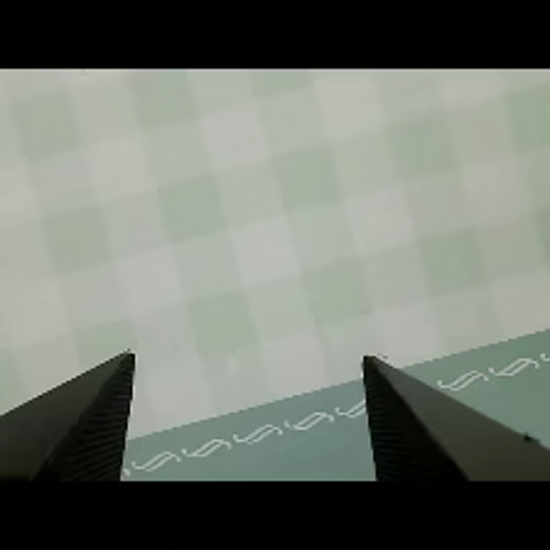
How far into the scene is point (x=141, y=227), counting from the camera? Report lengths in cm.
39.1
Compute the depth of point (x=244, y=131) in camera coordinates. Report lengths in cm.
39.0
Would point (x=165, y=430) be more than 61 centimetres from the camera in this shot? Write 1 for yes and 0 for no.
0
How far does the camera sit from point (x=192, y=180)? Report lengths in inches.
15.4
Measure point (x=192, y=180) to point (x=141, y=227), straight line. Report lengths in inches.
1.8
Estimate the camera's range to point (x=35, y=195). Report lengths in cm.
39.1
